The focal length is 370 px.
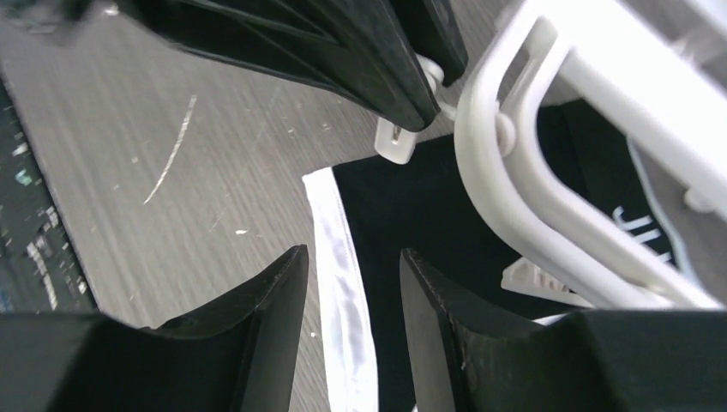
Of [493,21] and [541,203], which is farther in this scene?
[493,21]

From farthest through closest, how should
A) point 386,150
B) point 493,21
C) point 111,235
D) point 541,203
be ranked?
point 111,235
point 493,21
point 386,150
point 541,203

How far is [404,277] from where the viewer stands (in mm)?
131

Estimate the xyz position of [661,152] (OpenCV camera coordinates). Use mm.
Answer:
(92, -18, 112)

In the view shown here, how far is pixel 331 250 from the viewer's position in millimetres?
224

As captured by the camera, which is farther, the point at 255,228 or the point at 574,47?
the point at 255,228

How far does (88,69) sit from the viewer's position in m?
0.263

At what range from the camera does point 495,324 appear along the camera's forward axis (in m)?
0.071

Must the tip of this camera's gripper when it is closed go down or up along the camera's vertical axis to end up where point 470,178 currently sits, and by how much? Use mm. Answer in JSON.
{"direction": "up", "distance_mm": 26}

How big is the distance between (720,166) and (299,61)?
125 mm

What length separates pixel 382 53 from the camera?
0.278 feet

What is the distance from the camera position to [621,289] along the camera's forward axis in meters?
0.093

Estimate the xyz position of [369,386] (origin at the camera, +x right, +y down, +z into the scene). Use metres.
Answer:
(0.006, 0.101, 0.212)

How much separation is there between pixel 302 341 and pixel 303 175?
102 mm

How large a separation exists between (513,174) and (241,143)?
0.619 ft

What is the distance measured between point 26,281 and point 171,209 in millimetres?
122

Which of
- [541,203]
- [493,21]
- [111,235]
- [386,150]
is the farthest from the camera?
[111,235]

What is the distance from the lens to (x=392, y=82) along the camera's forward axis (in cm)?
9.3

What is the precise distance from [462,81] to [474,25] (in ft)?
0.117

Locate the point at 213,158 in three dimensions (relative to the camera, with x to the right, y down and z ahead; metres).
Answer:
(-0.095, -0.034, 0.242)

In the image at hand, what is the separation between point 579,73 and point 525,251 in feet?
0.182

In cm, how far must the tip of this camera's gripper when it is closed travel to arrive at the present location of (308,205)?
8.8

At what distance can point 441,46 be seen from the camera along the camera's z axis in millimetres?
95

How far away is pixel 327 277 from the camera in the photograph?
224 mm

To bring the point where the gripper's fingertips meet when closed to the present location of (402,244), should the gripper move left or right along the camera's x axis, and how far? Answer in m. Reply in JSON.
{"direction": "right", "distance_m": 0.028}

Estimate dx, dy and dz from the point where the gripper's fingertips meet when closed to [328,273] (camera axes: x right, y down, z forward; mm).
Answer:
(-15, 20, 74)
